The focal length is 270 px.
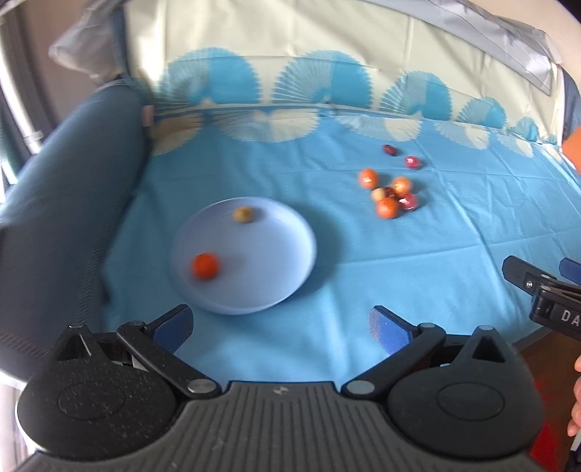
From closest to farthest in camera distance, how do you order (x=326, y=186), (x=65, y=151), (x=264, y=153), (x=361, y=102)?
(x=65, y=151) → (x=326, y=186) → (x=264, y=153) → (x=361, y=102)

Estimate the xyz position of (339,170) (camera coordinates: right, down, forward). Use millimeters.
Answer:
(112, -143, 518)

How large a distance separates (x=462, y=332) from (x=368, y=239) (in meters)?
0.21

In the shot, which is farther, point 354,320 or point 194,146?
point 194,146

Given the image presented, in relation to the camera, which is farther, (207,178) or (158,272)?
(207,178)

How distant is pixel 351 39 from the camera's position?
517 millimetres

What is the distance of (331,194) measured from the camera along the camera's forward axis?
18.75 inches

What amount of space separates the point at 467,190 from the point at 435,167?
9.2 cm

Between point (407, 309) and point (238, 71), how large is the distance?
1.996 feet

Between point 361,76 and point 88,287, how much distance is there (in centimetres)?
73.7

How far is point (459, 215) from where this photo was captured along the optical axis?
45.1 centimetres

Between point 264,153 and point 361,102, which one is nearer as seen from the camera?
point 264,153

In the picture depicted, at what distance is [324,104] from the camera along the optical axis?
0.63m

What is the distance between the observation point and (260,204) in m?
0.42

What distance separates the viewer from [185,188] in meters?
0.48

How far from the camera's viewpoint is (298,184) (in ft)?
1.61

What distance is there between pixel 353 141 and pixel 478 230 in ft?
1.11

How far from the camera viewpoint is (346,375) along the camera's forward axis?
0.939 feet

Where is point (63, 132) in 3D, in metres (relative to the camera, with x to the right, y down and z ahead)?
(-0.412, -0.207, 0.349)

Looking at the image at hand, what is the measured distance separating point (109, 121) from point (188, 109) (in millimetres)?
219

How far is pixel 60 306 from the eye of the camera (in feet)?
0.76

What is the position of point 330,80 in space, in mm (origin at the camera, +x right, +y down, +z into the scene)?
(121, -409, 588)

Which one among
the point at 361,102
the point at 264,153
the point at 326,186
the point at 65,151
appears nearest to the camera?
the point at 65,151
